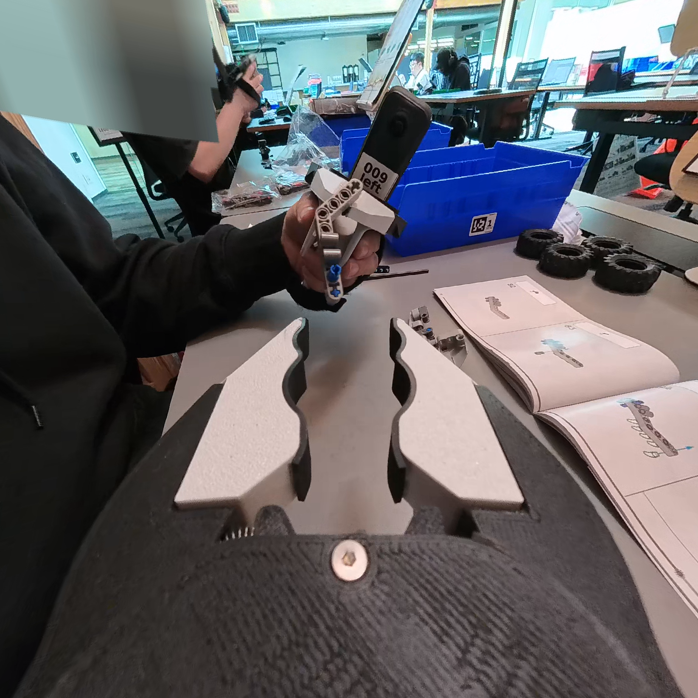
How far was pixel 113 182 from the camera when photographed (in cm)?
420.4

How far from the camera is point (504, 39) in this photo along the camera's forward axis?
3.627 meters

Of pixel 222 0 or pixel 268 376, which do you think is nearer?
pixel 268 376

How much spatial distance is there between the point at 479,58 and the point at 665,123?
3.508m

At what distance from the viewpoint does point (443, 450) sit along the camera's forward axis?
72 mm

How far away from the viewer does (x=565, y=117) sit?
4296mm

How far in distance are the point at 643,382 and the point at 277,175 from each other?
95.1 cm

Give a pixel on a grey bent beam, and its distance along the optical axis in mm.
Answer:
(331,240), 144 mm

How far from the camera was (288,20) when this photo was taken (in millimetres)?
4667

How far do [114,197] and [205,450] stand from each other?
521.2 cm

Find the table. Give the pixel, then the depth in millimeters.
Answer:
[352,397], 262 millimeters

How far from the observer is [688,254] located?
1.328 ft

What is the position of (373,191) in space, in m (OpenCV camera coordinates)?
(0.024, -0.154, 0.300)

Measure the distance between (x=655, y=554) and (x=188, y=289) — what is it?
402mm

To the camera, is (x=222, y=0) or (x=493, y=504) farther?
(x=222, y=0)

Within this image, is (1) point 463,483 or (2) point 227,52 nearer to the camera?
(1) point 463,483

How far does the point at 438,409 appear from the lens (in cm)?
8.3

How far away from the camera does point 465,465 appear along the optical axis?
0.069 meters

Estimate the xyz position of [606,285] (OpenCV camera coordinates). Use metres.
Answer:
(0.305, -0.074, 0.360)

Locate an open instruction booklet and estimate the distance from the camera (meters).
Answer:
(575, 361), 0.251 meters
